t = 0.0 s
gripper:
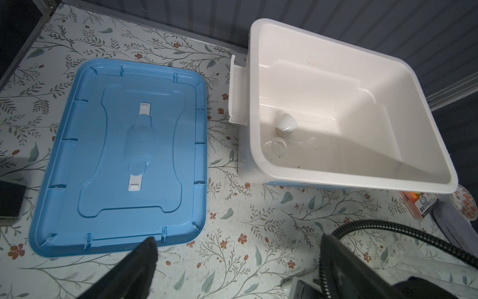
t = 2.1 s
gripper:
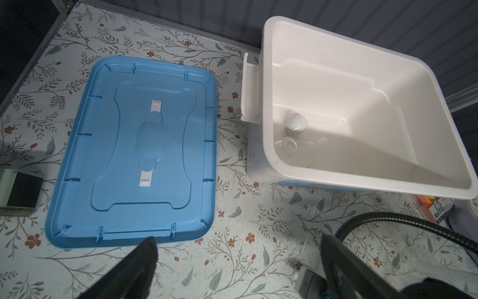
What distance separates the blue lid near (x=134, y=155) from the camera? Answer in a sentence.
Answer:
From where the picture was taken, the blue lid near (x=134, y=155) is about 307mm away.
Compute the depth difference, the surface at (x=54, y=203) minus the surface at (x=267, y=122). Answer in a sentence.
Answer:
The surface at (x=54, y=203) sits deeper in the scene than the surface at (x=267, y=122), by 60mm.
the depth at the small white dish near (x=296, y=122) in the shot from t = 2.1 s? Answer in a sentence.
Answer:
The camera is separated from the small white dish near (x=296, y=122) in the shot from t = 2.1 s by 368mm.
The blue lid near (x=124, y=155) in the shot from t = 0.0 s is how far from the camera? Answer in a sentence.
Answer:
The blue lid near (x=124, y=155) in the shot from t = 0.0 s appears at a camera distance of 304mm.
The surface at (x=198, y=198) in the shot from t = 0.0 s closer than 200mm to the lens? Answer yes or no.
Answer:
no
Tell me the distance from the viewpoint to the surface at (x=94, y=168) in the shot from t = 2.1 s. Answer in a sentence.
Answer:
The distance from the camera to the surface at (x=94, y=168) in the shot from t = 2.1 s comes out to 286mm.
